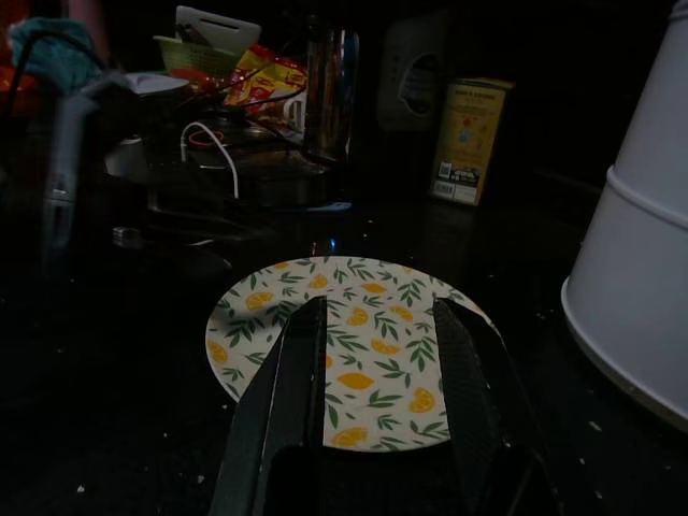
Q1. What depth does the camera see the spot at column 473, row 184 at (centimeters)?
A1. The camera is 52.4 centimeters from the spot at column 473, row 184.

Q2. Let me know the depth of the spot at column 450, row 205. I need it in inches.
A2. I'd estimate 21.0 inches.

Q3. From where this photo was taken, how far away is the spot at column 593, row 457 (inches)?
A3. Around 8.7 inches.

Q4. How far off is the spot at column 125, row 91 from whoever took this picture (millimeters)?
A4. The spot at column 125, row 91 sits about 220 millimeters away.

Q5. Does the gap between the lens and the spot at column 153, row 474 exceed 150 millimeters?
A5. yes

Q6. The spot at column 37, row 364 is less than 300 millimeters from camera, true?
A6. yes

